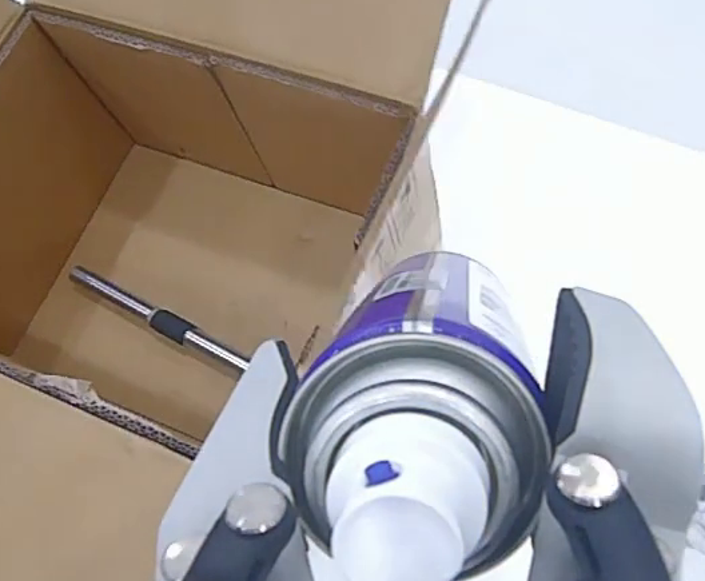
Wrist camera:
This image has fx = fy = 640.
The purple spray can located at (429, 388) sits 3.7 inches from the camera.
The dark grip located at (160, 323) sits 20.5 inches from the camera.
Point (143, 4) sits 17.5 inches from the camera.
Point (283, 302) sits 20.8 inches from the camera.
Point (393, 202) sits 15.0 inches from the camera.
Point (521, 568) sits 16.8 inches from the camera.
